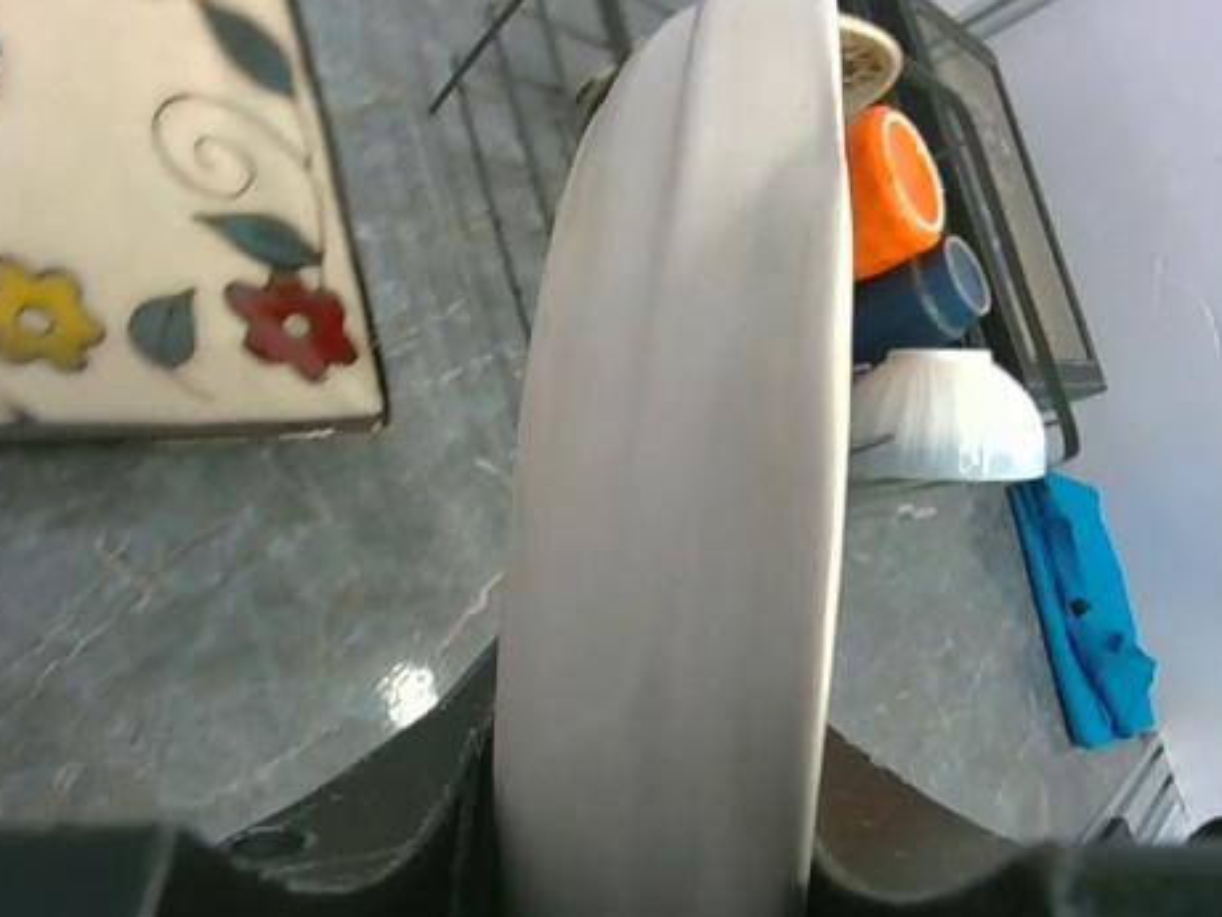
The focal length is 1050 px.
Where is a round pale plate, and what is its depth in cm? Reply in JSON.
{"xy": [668, 594], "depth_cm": 7.5}
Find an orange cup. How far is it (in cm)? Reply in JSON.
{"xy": [893, 174], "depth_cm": 54.3}
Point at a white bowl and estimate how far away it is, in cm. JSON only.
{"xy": [947, 415], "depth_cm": 52.2}
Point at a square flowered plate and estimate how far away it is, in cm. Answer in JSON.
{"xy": [54, 195], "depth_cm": 29.3}
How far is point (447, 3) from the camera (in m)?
0.471
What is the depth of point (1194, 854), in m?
0.034
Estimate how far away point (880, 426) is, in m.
0.535
